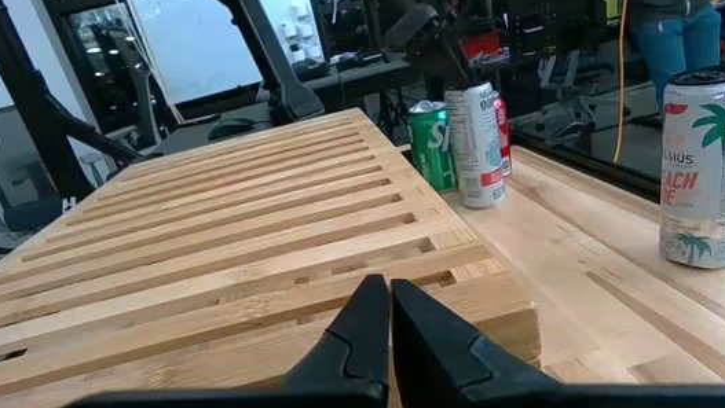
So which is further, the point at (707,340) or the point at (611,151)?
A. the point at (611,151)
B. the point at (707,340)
A
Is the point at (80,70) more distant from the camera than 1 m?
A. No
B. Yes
B
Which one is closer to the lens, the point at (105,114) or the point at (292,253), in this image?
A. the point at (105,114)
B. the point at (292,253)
B
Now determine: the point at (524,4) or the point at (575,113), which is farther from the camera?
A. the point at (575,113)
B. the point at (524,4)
A
